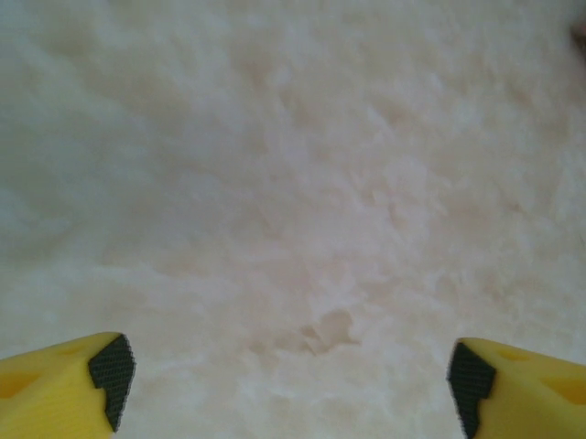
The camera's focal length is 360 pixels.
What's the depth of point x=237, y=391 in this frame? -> Point x=237, y=391 sits about 22.6 cm away.
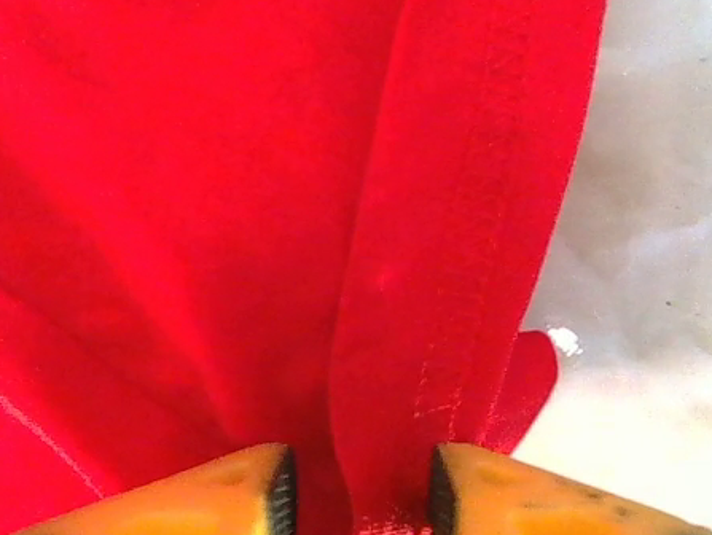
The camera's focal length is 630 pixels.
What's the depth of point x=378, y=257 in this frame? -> Point x=378, y=257 sits about 10.2 cm away.
